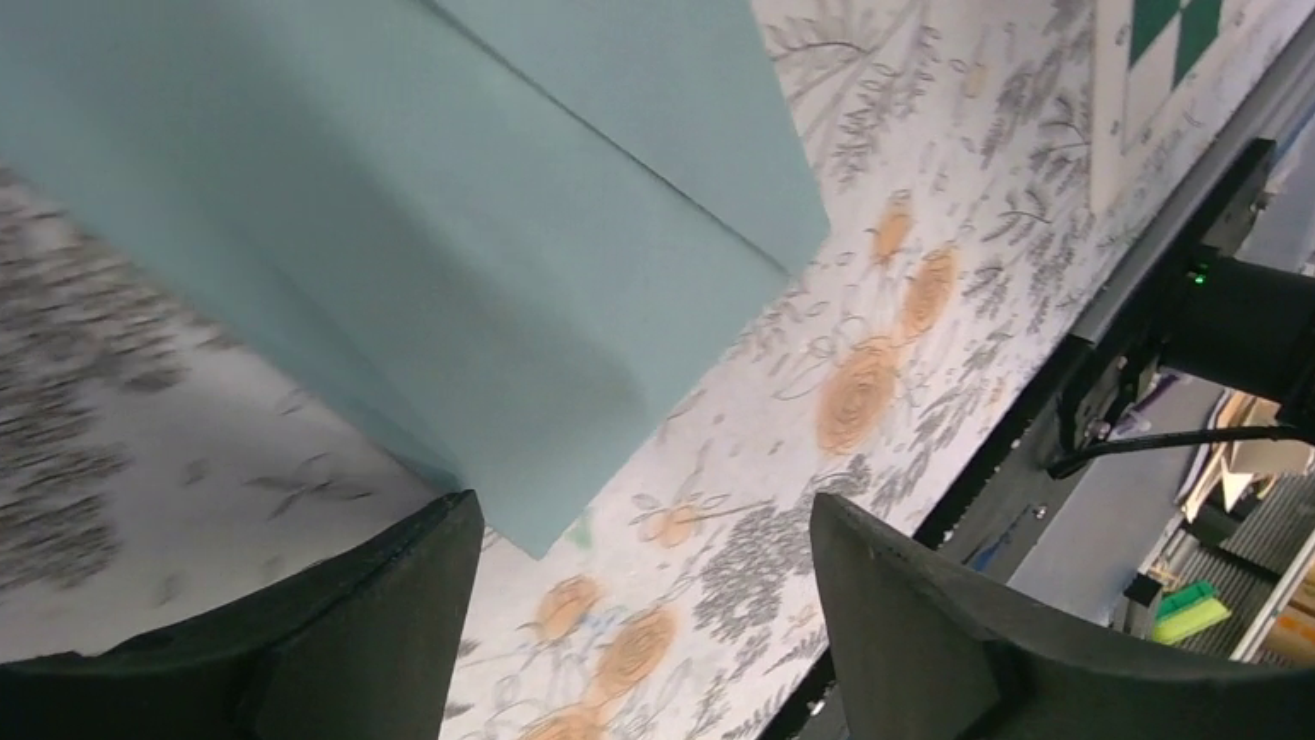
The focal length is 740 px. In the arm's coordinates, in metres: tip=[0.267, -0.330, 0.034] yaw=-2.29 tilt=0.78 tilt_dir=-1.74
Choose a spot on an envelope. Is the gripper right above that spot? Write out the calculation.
Envelope: at (475, 195)
Going straight down, the gripper lands at: (567, 460)
Offset right in the image ≈ -0.018 m
Offset up in the image ≈ 0.061 m
Image right, in the arm's axes = (cos(yaw), sin(yaw)) = (cos(-2.29), sin(-2.29)) = (-0.659, -0.752)
Image up, in the arm's axes = (-sin(yaw), cos(yaw)) = (0.752, -0.659)
Move = offset right × image right + offset up × image up = -0.018 × (-0.659, -0.752) + 0.061 × (0.752, -0.659) = (0.058, -0.027) m
New position = tip + move = (0.267, -0.330) + (0.058, -0.027) = (0.325, -0.357) m
Length of the move = √(0.058² + (-0.027)²) = 0.064 m
Lined up (within 0.02 m)? 0.064 ≥ 0.02, so no
